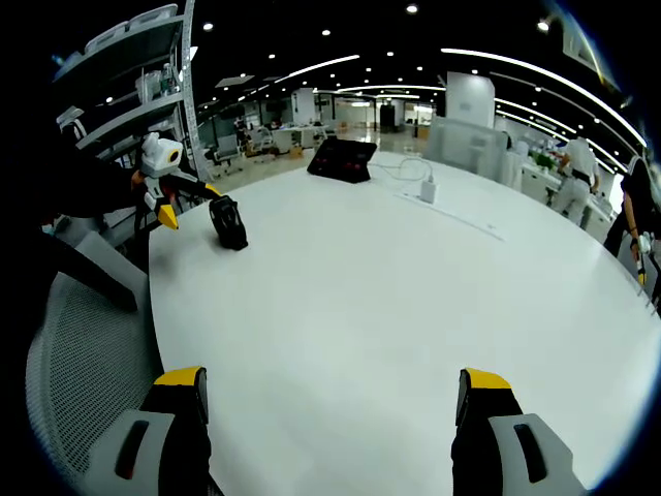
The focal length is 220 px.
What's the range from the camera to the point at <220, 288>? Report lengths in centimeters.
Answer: 29.1
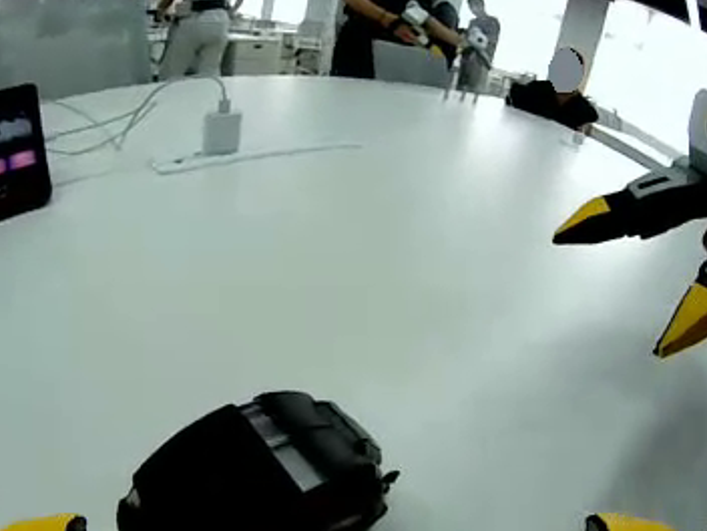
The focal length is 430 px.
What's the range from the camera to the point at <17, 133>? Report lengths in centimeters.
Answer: 33.1
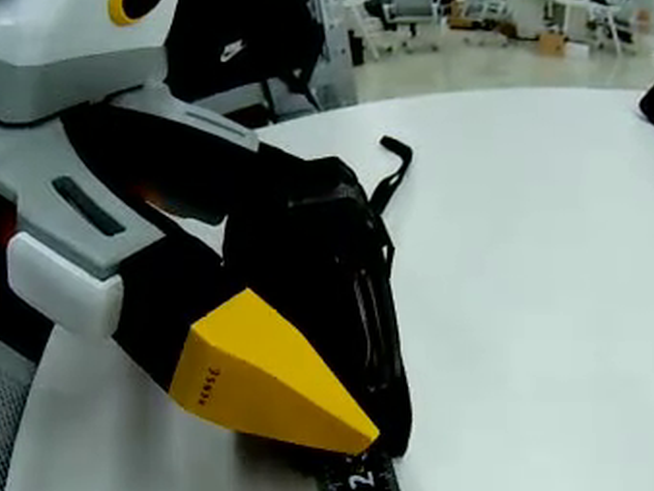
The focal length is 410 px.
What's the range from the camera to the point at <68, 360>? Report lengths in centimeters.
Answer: 22.6
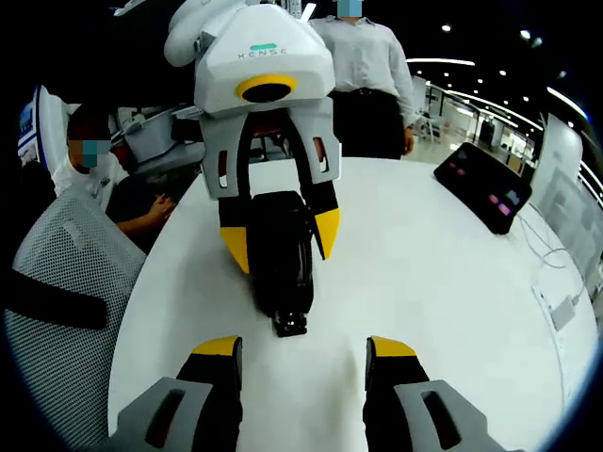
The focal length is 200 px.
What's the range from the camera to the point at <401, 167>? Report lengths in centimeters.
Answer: 43.9
